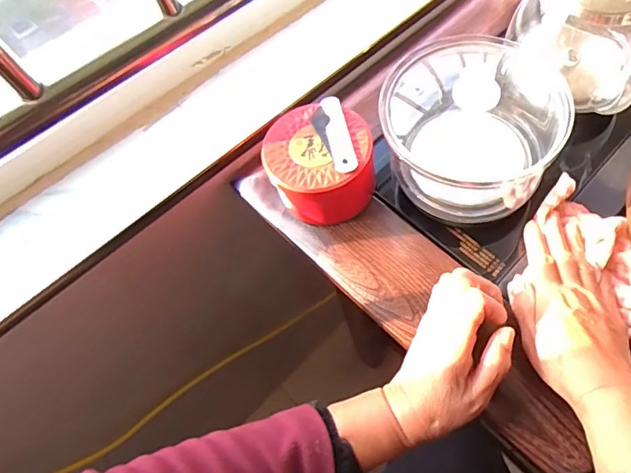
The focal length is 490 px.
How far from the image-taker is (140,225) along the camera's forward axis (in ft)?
1.700

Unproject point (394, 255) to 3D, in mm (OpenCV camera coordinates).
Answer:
(79, 18, 463)

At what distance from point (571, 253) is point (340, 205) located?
21.5 cm

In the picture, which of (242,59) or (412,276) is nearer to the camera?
(412,276)

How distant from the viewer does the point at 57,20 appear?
0.627 metres

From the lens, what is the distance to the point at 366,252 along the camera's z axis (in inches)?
18.49

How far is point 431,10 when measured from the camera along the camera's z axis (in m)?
0.597

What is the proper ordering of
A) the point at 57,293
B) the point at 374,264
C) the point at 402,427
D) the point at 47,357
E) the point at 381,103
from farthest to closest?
the point at 47,357 > the point at 57,293 > the point at 374,264 > the point at 381,103 > the point at 402,427

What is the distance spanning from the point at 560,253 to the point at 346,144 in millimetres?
216

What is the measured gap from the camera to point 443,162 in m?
0.489

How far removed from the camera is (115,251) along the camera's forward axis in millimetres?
518

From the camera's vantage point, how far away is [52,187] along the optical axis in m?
0.550

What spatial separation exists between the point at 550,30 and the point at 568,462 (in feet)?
1.370

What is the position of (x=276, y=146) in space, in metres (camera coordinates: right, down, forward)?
(-0.030, -0.083, 0.458)

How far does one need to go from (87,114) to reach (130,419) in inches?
16.40

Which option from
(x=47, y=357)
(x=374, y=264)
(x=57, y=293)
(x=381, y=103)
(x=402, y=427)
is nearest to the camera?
(x=402, y=427)

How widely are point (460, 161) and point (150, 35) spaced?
0.307 meters

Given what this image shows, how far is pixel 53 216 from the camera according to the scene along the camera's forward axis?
531 mm

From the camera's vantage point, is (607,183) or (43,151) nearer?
(607,183)

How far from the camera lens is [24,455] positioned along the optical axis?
0.639m

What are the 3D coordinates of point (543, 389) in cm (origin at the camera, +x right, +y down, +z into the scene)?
(18.8, 12.5, 38.1)

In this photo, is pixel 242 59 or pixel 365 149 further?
pixel 242 59

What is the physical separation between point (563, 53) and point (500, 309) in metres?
0.312
